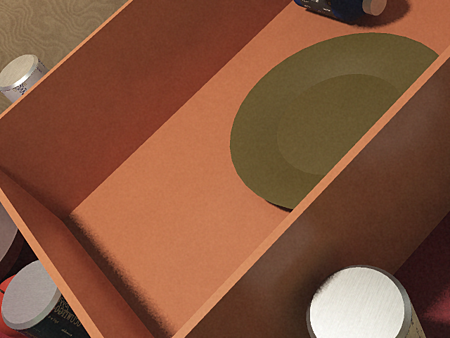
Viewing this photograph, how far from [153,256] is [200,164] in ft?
0.432

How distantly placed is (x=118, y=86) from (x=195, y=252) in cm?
24.1

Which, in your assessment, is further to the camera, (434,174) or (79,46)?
(79,46)

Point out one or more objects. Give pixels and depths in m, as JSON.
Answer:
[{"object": "plate", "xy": [319, 110], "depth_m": 0.657}]

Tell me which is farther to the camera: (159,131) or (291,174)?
(159,131)

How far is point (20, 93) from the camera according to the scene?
2.648 feet

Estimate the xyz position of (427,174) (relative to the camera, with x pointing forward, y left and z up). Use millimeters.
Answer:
(462, -169, -5)

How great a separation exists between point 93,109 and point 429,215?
0.420 meters

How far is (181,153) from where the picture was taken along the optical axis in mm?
721

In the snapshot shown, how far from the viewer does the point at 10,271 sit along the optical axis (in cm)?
72.9

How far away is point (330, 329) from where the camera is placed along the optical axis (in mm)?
384

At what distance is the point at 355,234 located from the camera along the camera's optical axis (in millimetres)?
433

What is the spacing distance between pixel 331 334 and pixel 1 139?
0.448m

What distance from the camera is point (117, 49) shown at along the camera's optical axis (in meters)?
0.681

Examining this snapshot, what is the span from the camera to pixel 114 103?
0.711 meters

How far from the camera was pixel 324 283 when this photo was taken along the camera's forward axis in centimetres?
40.7

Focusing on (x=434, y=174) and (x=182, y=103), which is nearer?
(x=434, y=174)

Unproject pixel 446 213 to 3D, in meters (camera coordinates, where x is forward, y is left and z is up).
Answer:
(0.518, -0.208, -0.042)
